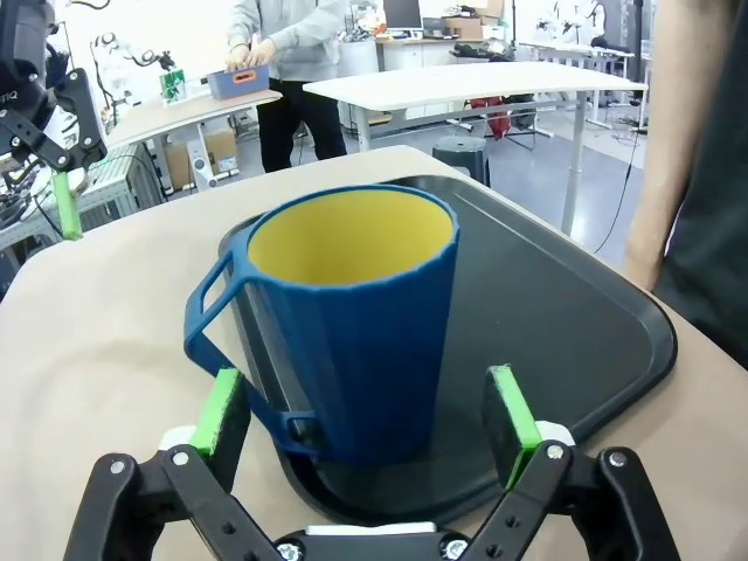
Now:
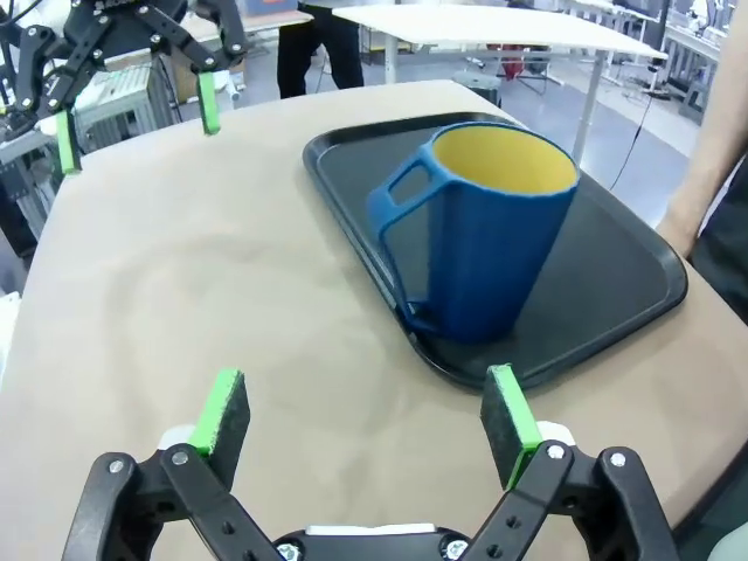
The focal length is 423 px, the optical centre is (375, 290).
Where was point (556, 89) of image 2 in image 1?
[546, 142]
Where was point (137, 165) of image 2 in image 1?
[76, 263]
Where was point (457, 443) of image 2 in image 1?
out of view
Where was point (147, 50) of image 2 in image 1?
[9, 155]
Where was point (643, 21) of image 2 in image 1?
[624, 59]
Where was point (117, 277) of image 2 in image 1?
[35, 383]
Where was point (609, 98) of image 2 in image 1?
[599, 143]
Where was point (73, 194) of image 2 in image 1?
[19, 293]
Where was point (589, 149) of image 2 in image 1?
[584, 197]
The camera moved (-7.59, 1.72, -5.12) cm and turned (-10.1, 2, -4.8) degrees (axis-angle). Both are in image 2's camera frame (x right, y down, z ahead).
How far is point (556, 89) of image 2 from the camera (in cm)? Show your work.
Same point in image 1: (546, 142)
Lens distortion: too large to triangulate
Depth by eye ~ 310.9 cm
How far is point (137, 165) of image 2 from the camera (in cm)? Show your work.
Same point in image 1: (76, 263)
Lens distortion: too large to triangulate
Depth by eye ~ 44.1 cm
